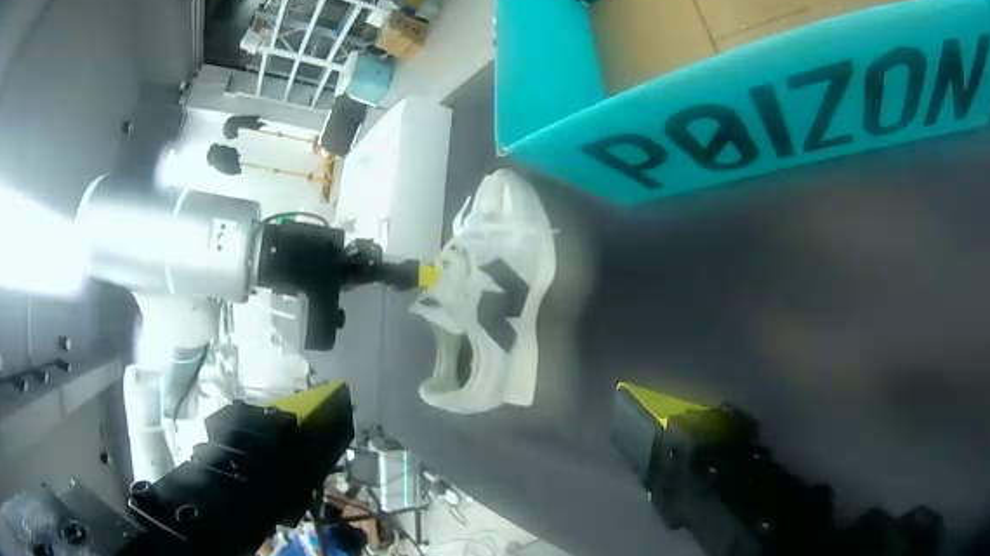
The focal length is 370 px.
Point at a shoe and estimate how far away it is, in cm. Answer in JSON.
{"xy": [495, 261], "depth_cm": 38.8}
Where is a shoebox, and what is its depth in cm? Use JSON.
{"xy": [403, 33], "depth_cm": 277.7}
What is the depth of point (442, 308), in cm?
37.3
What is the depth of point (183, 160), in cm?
351.5
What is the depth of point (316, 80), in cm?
432.9
